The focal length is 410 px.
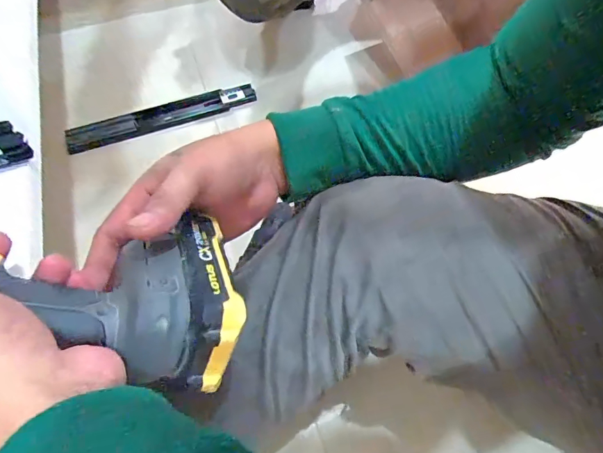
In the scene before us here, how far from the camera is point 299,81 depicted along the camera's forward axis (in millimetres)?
705

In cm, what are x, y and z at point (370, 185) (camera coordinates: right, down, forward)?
(5.6, -3.3, 33.0)

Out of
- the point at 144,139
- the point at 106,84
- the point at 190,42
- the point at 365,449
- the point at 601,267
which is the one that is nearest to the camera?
the point at 601,267

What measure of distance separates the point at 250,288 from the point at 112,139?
43.3 cm

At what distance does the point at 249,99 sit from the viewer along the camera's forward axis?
0.677 metres

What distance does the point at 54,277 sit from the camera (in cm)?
23.9

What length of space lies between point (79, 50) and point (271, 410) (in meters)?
0.718

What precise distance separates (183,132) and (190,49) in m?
0.237

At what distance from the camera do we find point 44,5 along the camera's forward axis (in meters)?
0.864

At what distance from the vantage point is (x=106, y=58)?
0.731 metres

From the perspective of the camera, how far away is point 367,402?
0.444m

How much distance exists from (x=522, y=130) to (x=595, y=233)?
0.323ft

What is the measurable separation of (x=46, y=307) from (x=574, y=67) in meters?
0.361

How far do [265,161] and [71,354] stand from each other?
181mm

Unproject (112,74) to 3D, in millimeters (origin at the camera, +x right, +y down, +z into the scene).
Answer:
(-335, -268, 725)

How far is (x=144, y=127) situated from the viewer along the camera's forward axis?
641 millimetres

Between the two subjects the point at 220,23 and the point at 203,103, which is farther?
the point at 220,23

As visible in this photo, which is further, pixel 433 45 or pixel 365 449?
pixel 433 45

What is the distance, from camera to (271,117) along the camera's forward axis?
326 millimetres

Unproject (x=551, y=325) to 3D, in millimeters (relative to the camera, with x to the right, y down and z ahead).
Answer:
(179, 71, 294)

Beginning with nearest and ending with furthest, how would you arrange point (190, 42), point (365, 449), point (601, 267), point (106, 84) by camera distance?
point (601, 267)
point (365, 449)
point (106, 84)
point (190, 42)

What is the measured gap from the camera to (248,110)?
0.680 m

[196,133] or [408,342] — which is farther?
[196,133]
